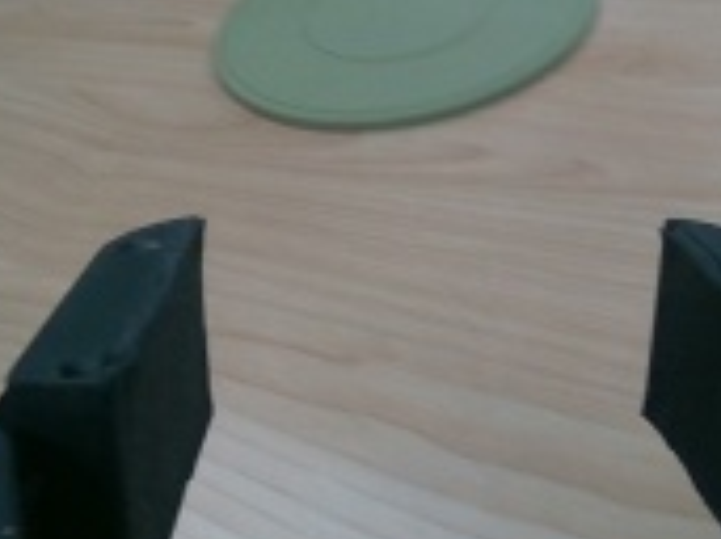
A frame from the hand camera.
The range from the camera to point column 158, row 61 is 15.6 in.
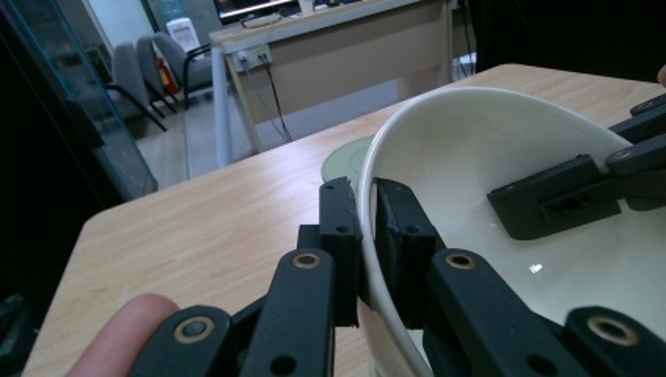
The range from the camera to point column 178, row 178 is 82.2 in.
